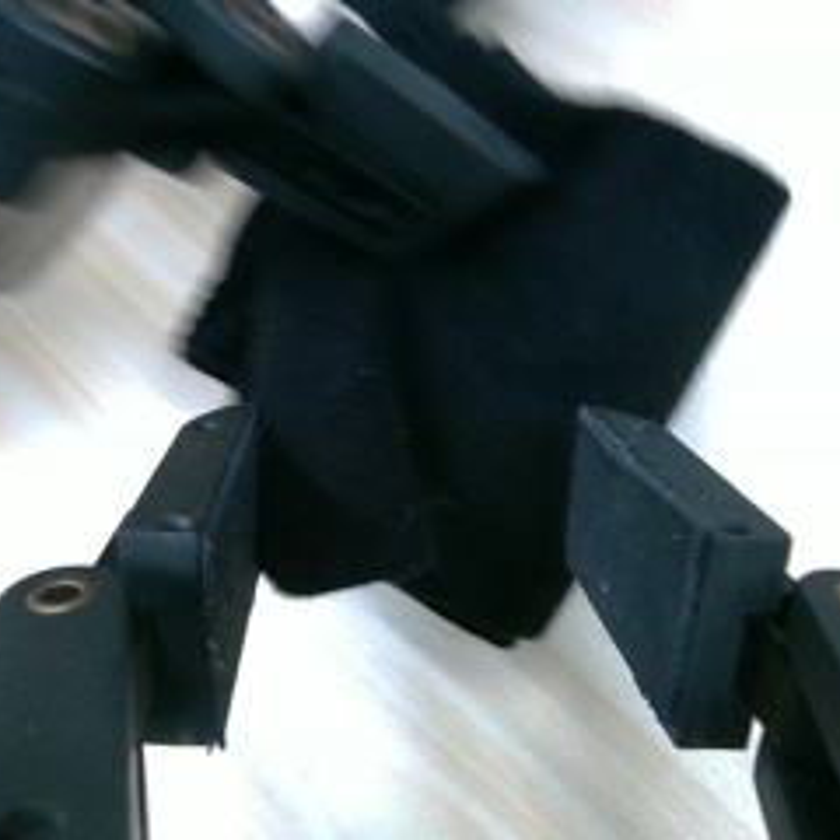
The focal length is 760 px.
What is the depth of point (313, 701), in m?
0.14
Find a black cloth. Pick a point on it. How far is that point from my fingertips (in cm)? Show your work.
Where the fingertips would meet: at (408, 463), depth ≈ 11.2 cm
Black cloth: at (418, 362), depth ≈ 9.8 cm
Forward = object depth − fingertip depth = 9.8 − 11.2 = -1.4 cm
Right of the fingertips ≈ 0.0 cm
Down from the fingertips ≈ -1.4 cm
Straight-line distance = √(forward² + right² + down²) = √((-1.4)² + 0.0² + (-1.4)²) = 2.0 cm
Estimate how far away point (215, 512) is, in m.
0.07
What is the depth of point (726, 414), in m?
0.14
